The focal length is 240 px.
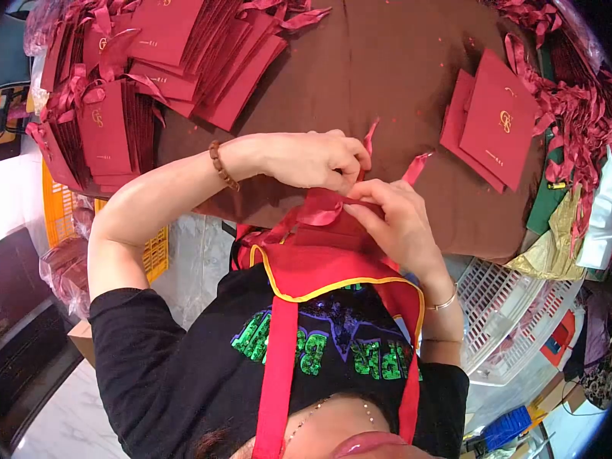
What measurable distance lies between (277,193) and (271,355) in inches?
7.94

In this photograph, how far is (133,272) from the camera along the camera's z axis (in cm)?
17.3

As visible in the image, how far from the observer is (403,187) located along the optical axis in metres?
0.25

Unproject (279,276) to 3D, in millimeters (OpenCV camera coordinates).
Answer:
(-29, 50, 249)

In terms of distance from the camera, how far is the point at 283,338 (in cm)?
19.1

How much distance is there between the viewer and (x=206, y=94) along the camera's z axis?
9.00 inches

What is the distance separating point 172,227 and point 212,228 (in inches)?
8.25

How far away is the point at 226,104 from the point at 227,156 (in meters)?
0.12

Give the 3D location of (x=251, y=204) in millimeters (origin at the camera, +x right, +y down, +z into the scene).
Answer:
(-74, -35, 316)

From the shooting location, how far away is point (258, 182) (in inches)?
11.90

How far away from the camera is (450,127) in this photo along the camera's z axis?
244mm

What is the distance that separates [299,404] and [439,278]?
19.3cm

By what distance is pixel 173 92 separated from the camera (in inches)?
8.29

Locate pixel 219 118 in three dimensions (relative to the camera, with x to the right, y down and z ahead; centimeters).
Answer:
(-10.7, -14.0, 25.8)

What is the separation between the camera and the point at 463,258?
0.89 metres

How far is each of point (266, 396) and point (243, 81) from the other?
328mm

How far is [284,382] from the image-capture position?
0.16 m

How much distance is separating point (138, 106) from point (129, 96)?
0.03 meters
